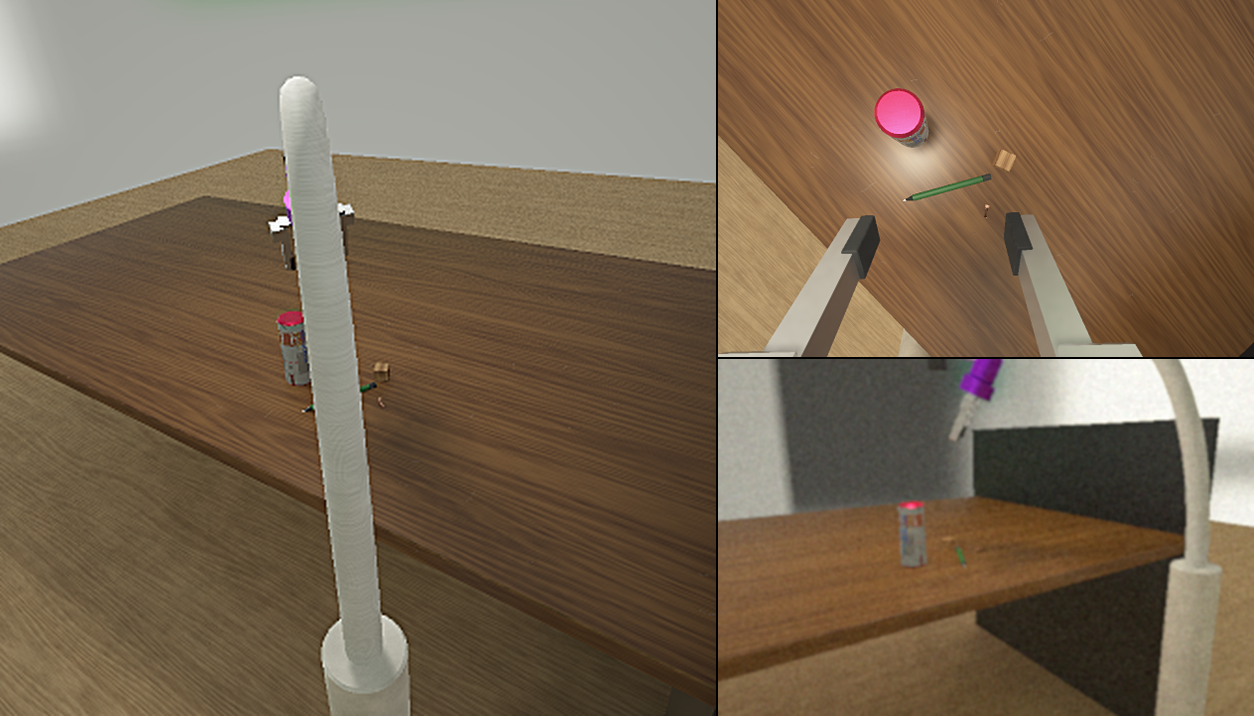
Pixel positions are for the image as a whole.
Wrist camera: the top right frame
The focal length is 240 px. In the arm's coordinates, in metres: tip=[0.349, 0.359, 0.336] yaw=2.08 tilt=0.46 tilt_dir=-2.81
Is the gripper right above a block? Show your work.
Block: pixel (1004, 160)
Going straight down, the gripper lands at: (939, 186)
Offset right in the picture ≈ 0.104 m
Offset up in the picture ≈ 0.042 m
Picture right, in the arm's axes = (cos(yaw), sin(yaw)) = (cos(2.08), sin(2.08)) = (-0.487, 0.873)
Picture up, in the arm's axes = (-sin(yaw), cos(yaw)) = (-0.873, -0.487)
Move = offset right × picture right + offset up × picture up = 0.104 × (-0.487, 0.873) + 0.042 × (-0.873, -0.487) = (-0.087, 0.070) m
Goal = tip + move = (0.349, 0.359) + (-0.087, 0.070) = (0.262, 0.429) m
Length of the move = √((-0.087)² + 0.070²) = 0.112 m
Lined up (within 0.02 m)? 0.112 ≥ 0.02, so no
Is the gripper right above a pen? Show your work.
Pen: pixel (949, 187)
Going straight down, the gripper lands at: (939, 186)
Offset right in the picture ≈ 0.017 m
Offset up in the picture ≈ -0.001 m
Picture right, in the arm's axes = (cos(yaw), sin(yaw)) = (cos(2.08), sin(2.08)) = (-0.487, 0.873)
Picture up, in the arm's axes = (-sin(yaw), cos(yaw)) = (-0.873, -0.487)
Move = offset right × picture right + offset up × picture up = 0.017 × (-0.487, 0.873) + (-0.001) × (-0.873, -0.487) = (-0.007, 0.015) m
Goal = tip + move = (0.349, 0.359) + (-0.007, 0.015) = (0.342, 0.374) m
Length of the move = √((-0.007)² + 0.015²) = 0.017 m
Lined up (within 0.02 m)? 0.017 < 0.02, so yes
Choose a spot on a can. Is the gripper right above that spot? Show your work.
Can: pixel (902, 117)
Going straight down, the gripper lands at: (939, 186)
Offset right in the picture ≈ -0.038 m
Offset up in the picture ≈ 0.086 m
Picture right, in the arm's axes = (cos(yaw), sin(yaw)) = (cos(2.08), sin(2.08)) = (-0.487, 0.873)
Picture up, in the arm's axes = (-sin(yaw), cos(yaw)) = (-0.873, -0.487)
Move = offset right × picture right + offset up × picture up = -0.038 × (-0.487, 0.873) + 0.086 × (-0.873, -0.487) = (-0.057, -0.075) m
Goal = tip + move = (0.349, 0.359) + (-0.057, -0.075) = (0.292, 0.284) m
Length of the move = √((-0.057)² + (-0.075)²) = 0.094 m
Lined up (within 0.02 m)? 0.094 ≥ 0.02, so no
